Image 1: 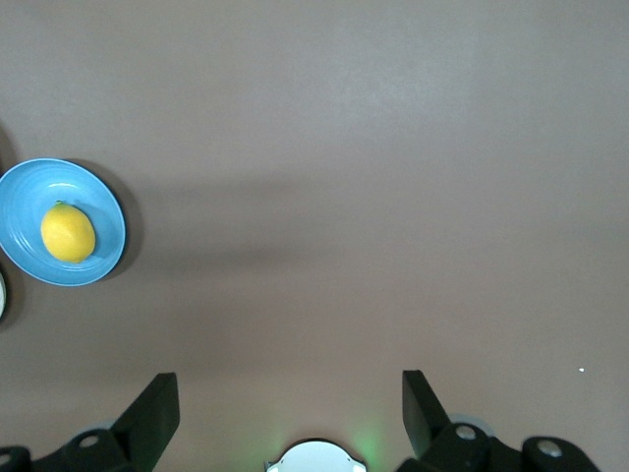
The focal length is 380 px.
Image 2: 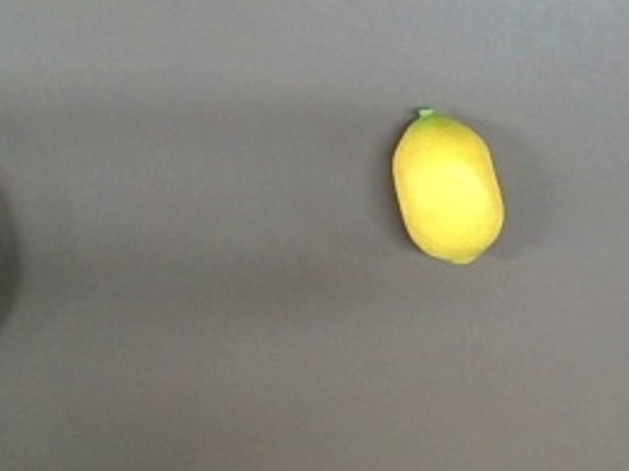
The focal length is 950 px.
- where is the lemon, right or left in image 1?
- left
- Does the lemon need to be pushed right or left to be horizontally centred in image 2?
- left
